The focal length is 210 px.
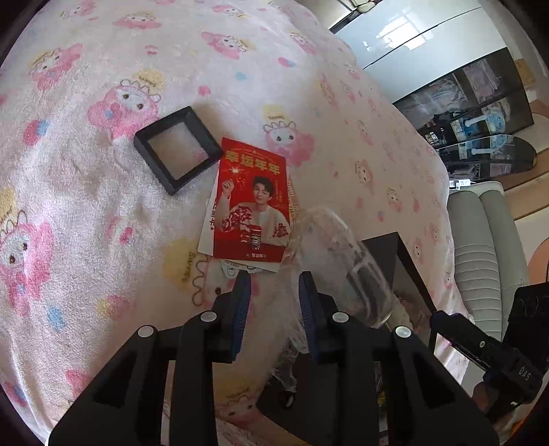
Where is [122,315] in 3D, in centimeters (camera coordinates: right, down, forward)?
(-11.9, 7.3, 12.4)

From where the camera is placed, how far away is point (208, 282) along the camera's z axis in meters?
0.18

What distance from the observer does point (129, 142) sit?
15.2 centimetres

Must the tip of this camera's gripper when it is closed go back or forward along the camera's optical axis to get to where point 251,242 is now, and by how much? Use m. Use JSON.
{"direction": "forward", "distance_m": 0.079}

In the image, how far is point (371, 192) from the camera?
411mm

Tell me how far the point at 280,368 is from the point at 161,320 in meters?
0.14

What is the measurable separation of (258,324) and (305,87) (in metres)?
0.37

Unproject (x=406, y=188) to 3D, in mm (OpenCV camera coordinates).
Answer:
(444, -119, 592)

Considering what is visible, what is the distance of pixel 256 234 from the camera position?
21.6 centimetres

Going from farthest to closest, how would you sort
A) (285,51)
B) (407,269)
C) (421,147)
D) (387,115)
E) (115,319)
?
(421,147) → (387,115) → (285,51) → (407,269) → (115,319)

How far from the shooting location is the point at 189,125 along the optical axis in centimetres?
19.1

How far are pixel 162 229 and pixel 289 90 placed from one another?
0.29 m

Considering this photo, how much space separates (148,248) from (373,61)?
1870 mm

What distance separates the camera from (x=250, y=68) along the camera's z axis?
10.56 inches

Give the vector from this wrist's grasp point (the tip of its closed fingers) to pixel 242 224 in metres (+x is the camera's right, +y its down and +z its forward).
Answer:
(-0.029, -0.035, 0.078)

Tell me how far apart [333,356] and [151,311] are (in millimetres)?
144

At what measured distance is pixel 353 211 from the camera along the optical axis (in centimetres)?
34.2

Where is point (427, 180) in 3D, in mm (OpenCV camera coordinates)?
(695, -196, 747)

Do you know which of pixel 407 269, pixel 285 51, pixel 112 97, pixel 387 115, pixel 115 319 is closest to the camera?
pixel 115 319

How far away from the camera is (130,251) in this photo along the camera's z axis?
0.14m

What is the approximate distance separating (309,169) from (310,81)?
0.20m

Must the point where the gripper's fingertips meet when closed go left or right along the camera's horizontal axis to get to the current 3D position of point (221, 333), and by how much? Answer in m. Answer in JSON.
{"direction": "left", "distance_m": 0.019}

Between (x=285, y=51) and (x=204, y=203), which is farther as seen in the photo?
(x=285, y=51)

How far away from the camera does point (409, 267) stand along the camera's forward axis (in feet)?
0.75

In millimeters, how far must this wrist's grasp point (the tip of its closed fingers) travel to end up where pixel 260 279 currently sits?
81

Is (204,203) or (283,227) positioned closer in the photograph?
(204,203)

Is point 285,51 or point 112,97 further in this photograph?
point 285,51
